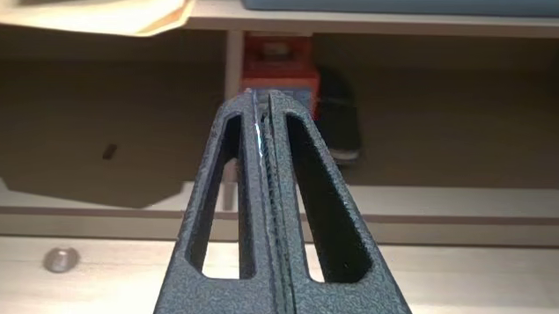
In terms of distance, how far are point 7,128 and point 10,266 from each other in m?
0.303

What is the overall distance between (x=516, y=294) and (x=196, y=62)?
2.632 feet

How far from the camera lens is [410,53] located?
1374 millimetres

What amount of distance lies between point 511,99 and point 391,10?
0.646 metres

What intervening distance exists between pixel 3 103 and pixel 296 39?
628mm

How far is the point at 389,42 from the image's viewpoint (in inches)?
53.22

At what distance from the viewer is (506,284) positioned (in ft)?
3.346

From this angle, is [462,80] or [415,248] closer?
[415,248]

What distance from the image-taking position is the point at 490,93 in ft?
4.380

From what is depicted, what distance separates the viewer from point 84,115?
3.765 ft

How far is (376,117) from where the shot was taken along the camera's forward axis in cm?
122.9

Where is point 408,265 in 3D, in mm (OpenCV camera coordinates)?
(217, 184, 1023)

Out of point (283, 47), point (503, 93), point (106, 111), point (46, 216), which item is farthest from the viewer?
point (503, 93)

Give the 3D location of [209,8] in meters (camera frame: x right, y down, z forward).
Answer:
(-0.095, -0.201, 0.765)

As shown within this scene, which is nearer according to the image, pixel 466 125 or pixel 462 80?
pixel 466 125

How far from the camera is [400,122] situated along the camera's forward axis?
122.0 cm

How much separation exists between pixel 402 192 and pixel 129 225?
482mm

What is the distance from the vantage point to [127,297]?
35.79 inches

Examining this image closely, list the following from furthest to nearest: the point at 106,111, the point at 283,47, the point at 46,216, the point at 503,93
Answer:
the point at 503,93 > the point at 106,111 > the point at 283,47 > the point at 46,216

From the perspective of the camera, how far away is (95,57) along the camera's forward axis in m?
1.310

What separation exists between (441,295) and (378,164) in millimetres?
257

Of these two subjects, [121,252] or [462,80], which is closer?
[121,252]

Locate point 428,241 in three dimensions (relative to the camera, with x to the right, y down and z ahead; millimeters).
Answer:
(258, 147, 1053)
